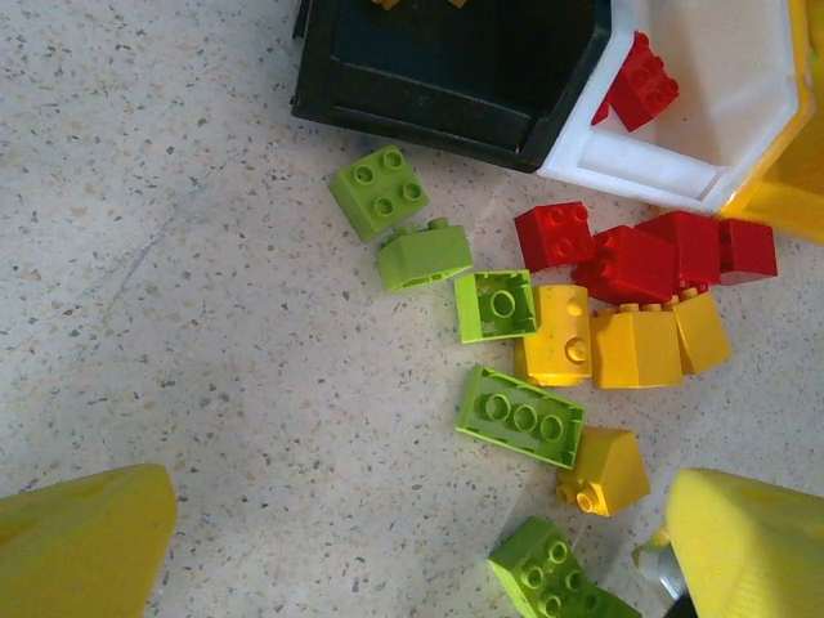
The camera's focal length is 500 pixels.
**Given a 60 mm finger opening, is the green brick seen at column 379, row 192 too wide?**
no

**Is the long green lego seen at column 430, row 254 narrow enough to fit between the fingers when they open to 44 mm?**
yes

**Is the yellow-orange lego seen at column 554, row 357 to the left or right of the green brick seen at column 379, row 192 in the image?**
right

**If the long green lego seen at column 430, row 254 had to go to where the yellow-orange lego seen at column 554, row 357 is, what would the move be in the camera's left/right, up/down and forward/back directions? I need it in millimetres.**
right: 59 mm / down: 46 mm / forward: 24 mm

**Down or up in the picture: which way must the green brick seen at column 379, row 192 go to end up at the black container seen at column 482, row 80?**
up

